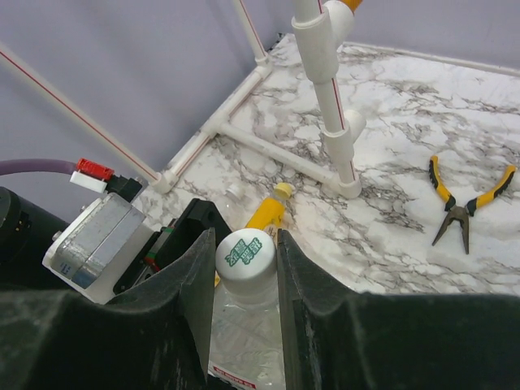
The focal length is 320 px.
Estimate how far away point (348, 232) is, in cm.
51.2
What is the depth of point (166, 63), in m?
0.696
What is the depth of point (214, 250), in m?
0.126
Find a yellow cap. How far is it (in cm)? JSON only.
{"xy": [282, 190], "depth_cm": 56.1}
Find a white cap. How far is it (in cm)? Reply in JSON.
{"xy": [246, 253], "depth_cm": 14.3}
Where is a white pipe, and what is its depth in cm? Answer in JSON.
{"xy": [123, 153], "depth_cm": 59.5}
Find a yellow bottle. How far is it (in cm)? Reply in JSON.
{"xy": [266, 219], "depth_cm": 51.4}
